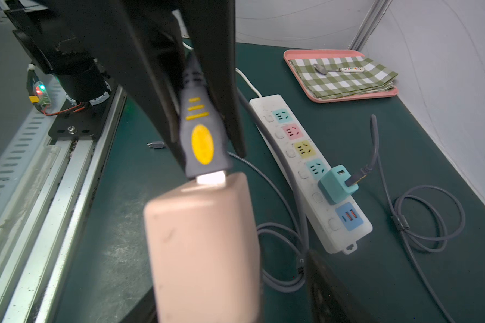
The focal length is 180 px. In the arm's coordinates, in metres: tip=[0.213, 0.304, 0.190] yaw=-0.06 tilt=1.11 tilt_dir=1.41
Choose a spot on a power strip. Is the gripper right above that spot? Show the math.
Power strip: pixel (302, 149)
Going straight down, the gripper lands at: (220, 288)
Error right in the image ≈ 0.134 m
Error up in the image ≈ 0.205 m
Image right, in the arm's axes = (cos(yaw), sin(yaw)) = (cos(-0.06), sin(-0.06)) = (0.998, -0.060)
Image up, in the arm's axes = (-sin(yaw), cos(yaw)) = (0.060, 0.998)
Move = error right × image right + error up × image up = 0.134 × (0.998, -0.060) + 0.205 × (0.060, 0.998) = (0.146, 0.197) m
New position = tip + move = (0.213, 0.304) + (0.146, 0.197) = (0.359, 0.501) m
Length of the move = √(0.146² + 0.197²) = 0.245 m
Lined up (within 0.02 m)? 0.245 ≥ 0.02, so no
